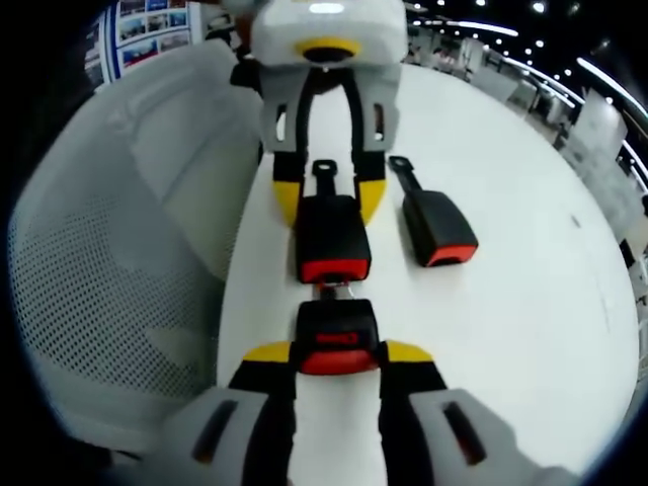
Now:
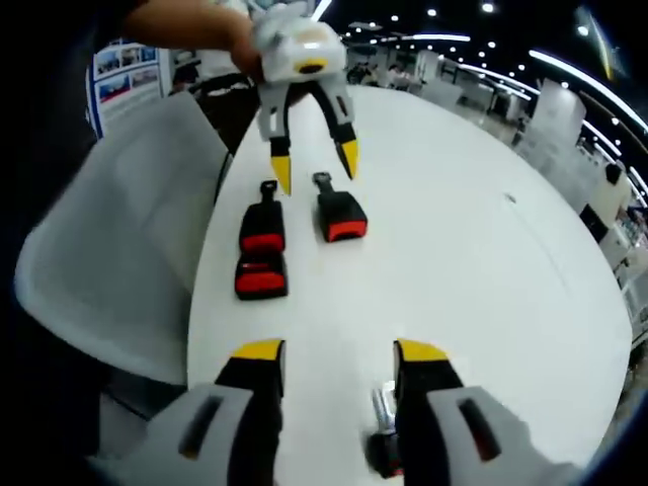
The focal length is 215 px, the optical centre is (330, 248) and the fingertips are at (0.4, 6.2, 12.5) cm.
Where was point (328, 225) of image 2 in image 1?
[432, 246]
